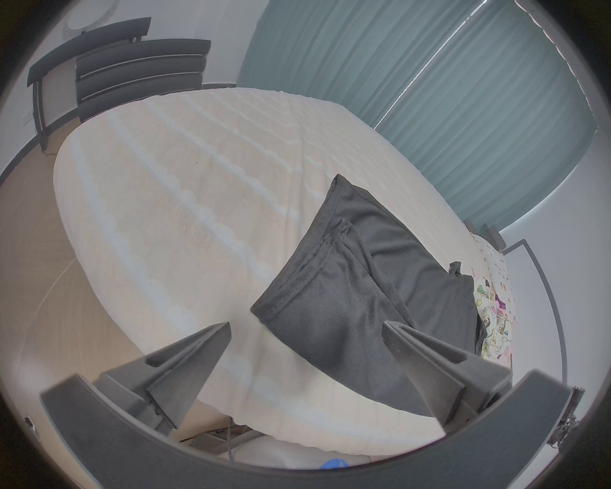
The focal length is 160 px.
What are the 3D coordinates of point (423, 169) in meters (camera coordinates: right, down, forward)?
(1.083, -0.683, 1.227)

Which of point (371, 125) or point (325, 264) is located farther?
point (371, 125)

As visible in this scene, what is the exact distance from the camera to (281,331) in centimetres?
12.6

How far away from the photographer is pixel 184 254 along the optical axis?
0.121 metres

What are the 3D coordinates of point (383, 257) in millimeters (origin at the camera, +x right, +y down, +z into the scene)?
(117, 19, 231)

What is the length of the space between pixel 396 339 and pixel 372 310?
0.355 feet

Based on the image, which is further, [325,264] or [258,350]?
[325,264]

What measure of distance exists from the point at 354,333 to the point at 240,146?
0.955 ft

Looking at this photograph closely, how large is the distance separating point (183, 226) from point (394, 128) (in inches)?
65.64

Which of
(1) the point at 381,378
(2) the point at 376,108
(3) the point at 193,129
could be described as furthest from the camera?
(2) the point at 376,108

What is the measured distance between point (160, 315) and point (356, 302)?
18.1cm

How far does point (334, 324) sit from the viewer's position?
0.148 m

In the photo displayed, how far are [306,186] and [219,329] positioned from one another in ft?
0.711

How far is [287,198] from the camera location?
0.210 m

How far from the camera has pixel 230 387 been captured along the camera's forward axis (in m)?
0.093

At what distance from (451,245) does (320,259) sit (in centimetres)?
62.7

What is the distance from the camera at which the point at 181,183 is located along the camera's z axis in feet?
0.484

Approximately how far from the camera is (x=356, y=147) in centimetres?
47.9

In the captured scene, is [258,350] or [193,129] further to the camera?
[193,129]

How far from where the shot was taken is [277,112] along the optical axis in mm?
367

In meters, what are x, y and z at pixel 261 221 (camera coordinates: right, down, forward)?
(-0.047, -0.025, 0.174)

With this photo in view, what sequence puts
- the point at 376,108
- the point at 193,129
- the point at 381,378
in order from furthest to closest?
1. the point at 376,108
2. the point at 193,129
3. the point at 381,378

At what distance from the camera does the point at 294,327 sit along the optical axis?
132 mm
